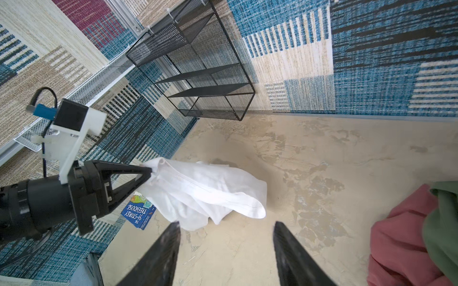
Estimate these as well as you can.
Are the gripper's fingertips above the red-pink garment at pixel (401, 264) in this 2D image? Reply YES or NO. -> YES.
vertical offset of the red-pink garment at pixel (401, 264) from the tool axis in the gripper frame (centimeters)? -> 15.0 down
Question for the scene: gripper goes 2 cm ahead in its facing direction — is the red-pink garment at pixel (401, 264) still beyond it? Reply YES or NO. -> YES.
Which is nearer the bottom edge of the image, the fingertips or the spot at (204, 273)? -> The spot at (204, 273).
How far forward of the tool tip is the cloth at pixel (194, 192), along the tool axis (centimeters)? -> 17.8
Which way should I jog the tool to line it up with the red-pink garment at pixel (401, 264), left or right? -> right
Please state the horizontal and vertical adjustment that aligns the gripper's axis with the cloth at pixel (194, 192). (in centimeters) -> 5.9 to the left / 13.8 down
